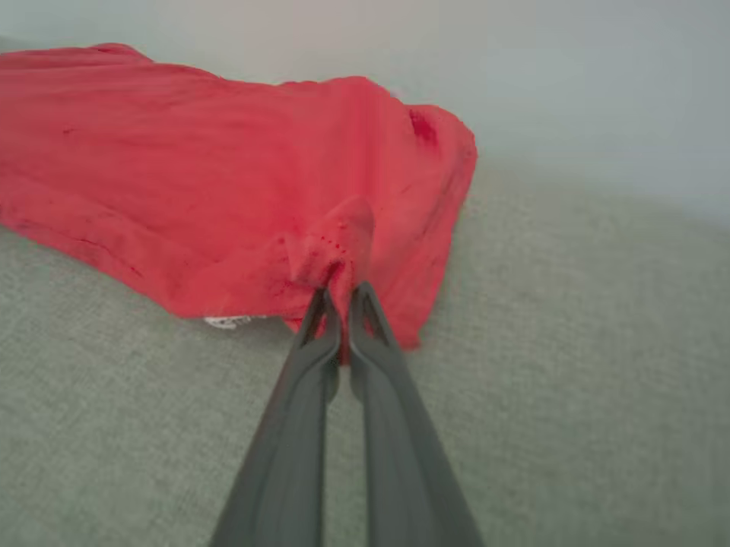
<question>Distance of the spot at [101, 385] from the lens?</question>
<answer>136 millimeters.</answer>
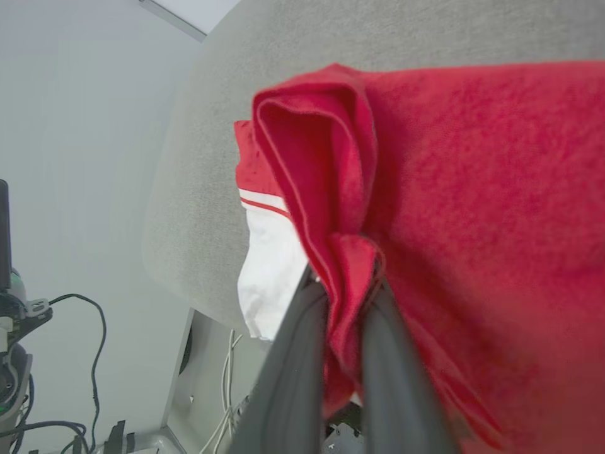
<question>Distance of the spot at [232, 75] from the lens?</question>
<answer>415 millimeters.</answer>
